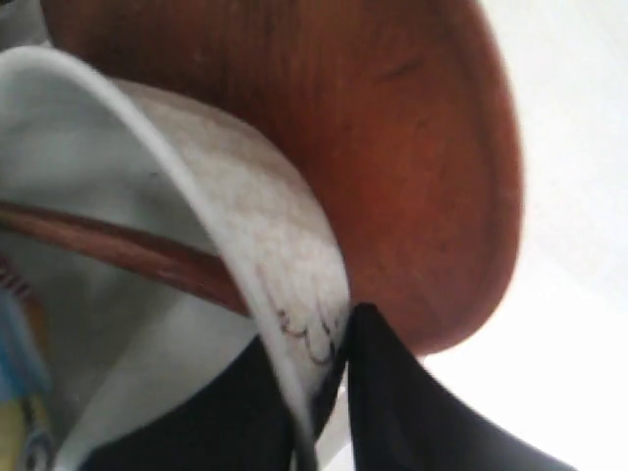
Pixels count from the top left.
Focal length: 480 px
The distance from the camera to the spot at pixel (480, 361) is 283 mm.
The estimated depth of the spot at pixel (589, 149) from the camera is 306 mm.
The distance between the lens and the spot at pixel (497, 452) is 59 mm.
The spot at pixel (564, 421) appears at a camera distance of 324 mm.
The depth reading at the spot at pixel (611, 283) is 330 mm.
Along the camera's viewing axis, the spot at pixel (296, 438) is 83 mm out.
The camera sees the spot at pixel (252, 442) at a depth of 60 mm.
